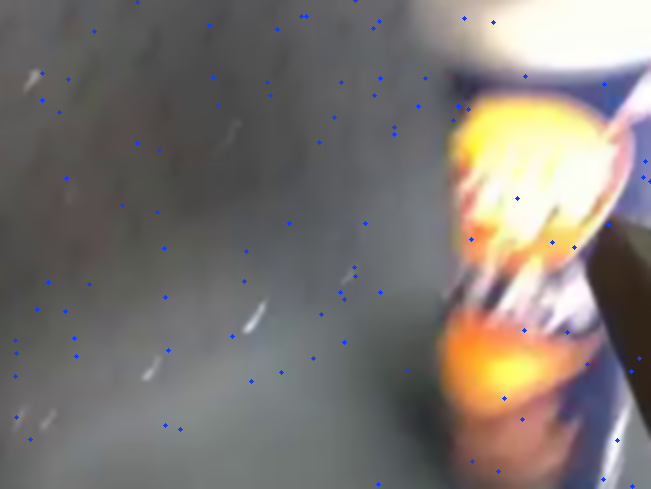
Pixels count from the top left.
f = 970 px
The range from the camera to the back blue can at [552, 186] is 281 mm.
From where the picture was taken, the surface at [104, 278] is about 404 mm away.
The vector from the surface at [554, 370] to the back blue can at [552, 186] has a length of 71 mm.
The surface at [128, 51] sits 355 mm from the camera.
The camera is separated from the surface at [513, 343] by 321 mm.
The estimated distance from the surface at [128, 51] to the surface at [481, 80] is 146 mm.
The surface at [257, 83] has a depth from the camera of 394 mm.
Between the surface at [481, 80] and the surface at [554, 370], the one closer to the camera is the surface at [481, 80].
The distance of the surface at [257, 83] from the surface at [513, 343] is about 148 mm.
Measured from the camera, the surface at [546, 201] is 284 mm away.
